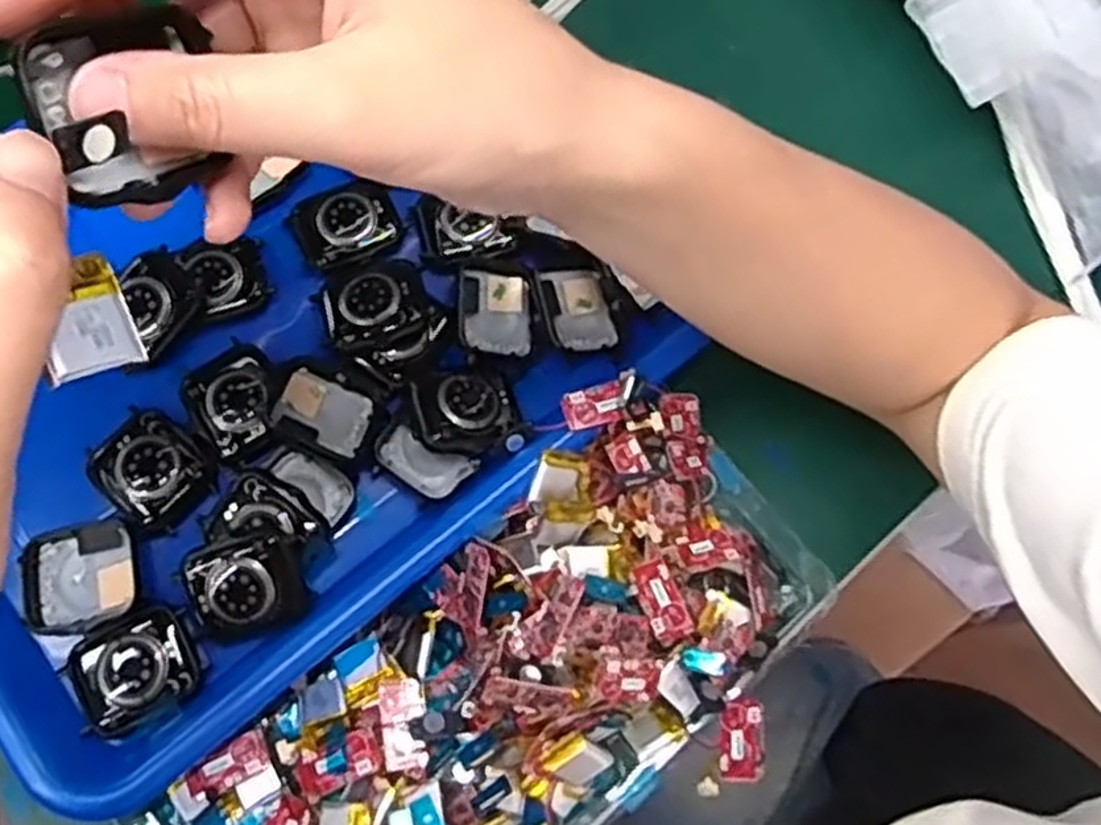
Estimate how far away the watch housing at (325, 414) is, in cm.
35.4
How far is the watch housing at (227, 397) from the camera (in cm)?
35.1
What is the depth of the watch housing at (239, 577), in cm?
32.4
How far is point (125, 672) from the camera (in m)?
0.317
